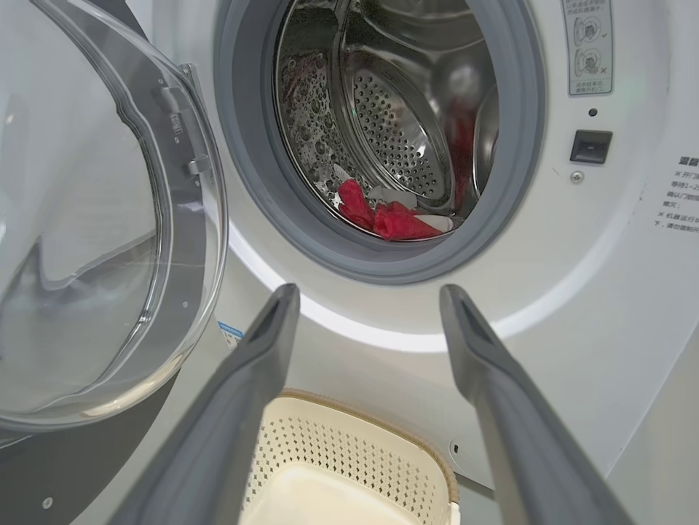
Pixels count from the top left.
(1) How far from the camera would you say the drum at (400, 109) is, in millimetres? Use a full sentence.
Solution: The estimated depth of the drum at (400, 109) from the camera is 619 millimetres.
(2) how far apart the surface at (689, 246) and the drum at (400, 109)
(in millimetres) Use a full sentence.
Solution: The direct distance between the surface at (689, 246) and the drum at (400, 109) works out to 501 millimetres.
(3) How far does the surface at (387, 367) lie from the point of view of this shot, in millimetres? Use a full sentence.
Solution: Looking through the camera, the surface at (387, 367) is about 411 millimetres away.
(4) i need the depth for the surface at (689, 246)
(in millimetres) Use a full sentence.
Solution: The distance between the camera and the surface at (689, 246) comes out to 205 millimetres.
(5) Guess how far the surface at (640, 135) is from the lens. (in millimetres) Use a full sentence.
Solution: The scene depth at the surface at (640, 135) is 200 millimetres.
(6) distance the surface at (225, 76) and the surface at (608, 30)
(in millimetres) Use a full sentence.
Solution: As the crow flies, the surface at (225, 76) to the surface at (608, 30) is 308 millimetres.
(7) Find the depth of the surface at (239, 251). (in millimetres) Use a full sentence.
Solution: Measured from the camera, the surface at (239, 251) is 451 millimetres away.
